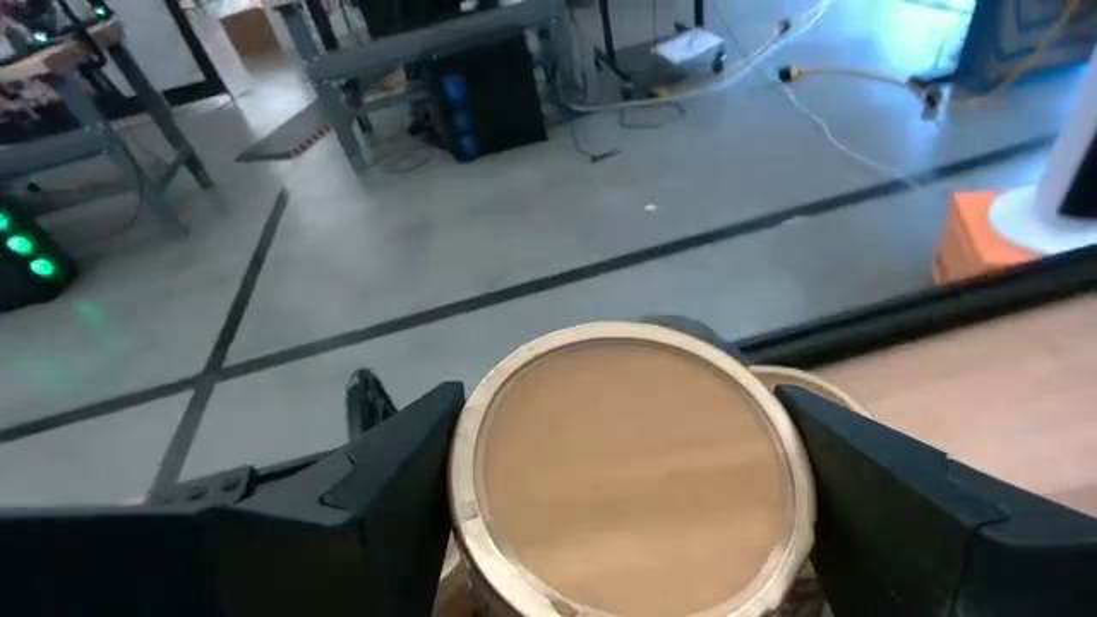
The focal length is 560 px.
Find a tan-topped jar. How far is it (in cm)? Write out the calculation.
Pixel: (633, 467)
Edge pixels: (449, 468), (809, 468)
Size in pixels = 809 − 449 = 360 px
True size ≈ 5.9 cm
Distance from the camera = focal length × true size ÷ size in pixels = 560 × 5.9 ÷ 360 = 9.2 cm
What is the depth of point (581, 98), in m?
3.093
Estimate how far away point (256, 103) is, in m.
4.091
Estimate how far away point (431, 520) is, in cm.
8.9
